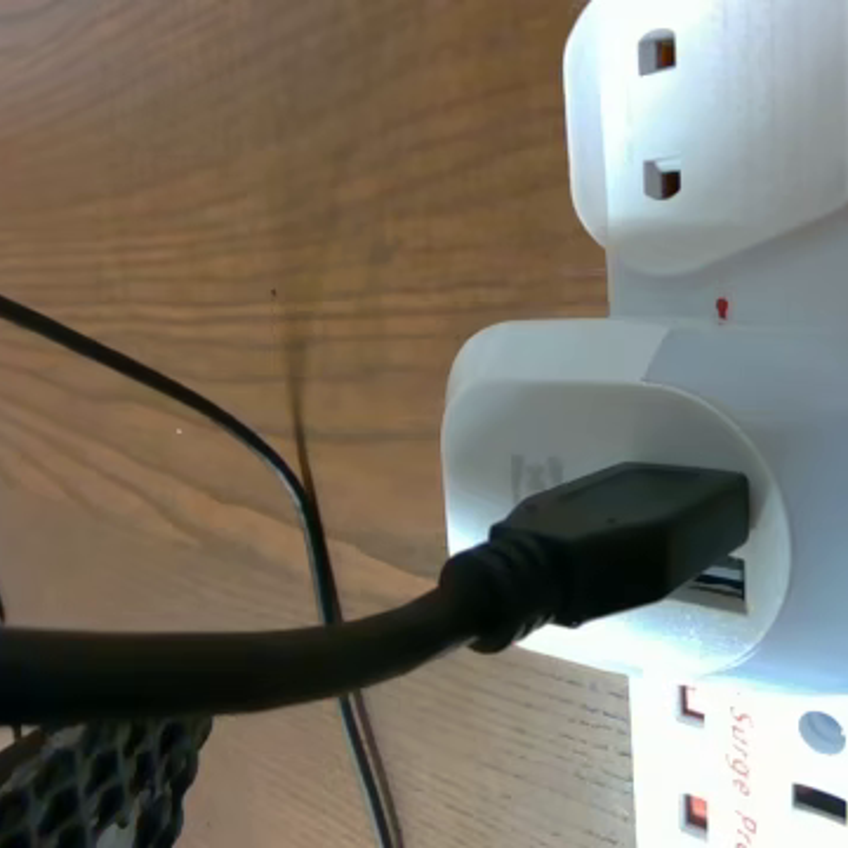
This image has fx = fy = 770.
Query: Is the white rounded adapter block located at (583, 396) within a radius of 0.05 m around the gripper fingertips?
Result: yes
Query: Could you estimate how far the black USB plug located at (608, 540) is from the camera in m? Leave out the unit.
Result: 0.063
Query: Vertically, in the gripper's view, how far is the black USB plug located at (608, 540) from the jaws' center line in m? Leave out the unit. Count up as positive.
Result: 0.036
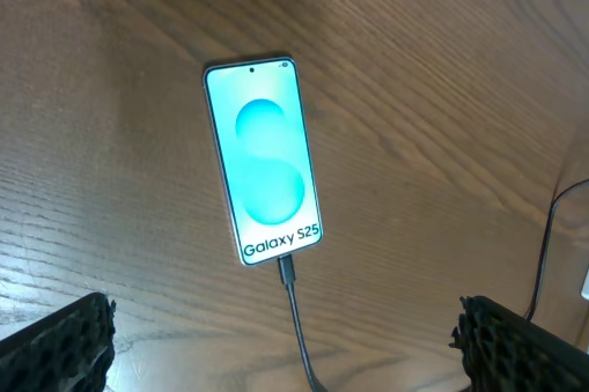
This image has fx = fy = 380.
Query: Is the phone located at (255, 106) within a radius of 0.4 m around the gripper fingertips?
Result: yes
